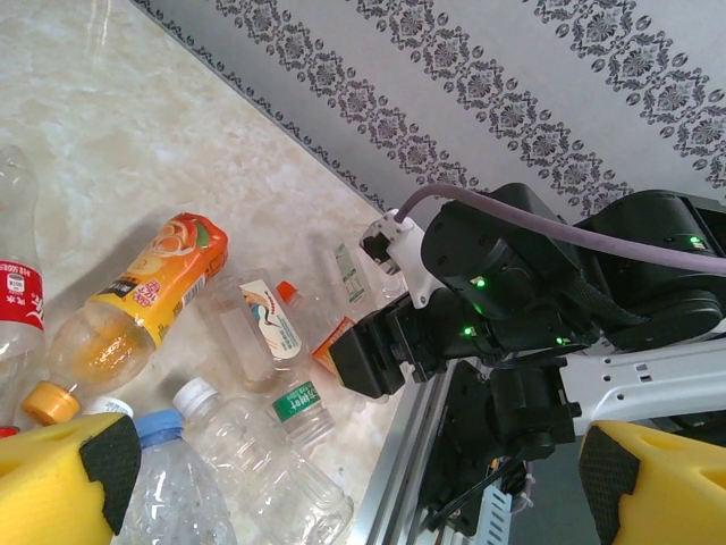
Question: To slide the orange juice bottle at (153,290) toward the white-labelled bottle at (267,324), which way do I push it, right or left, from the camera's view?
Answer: Right

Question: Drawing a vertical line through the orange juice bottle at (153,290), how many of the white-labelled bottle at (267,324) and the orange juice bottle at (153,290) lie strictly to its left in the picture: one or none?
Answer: None

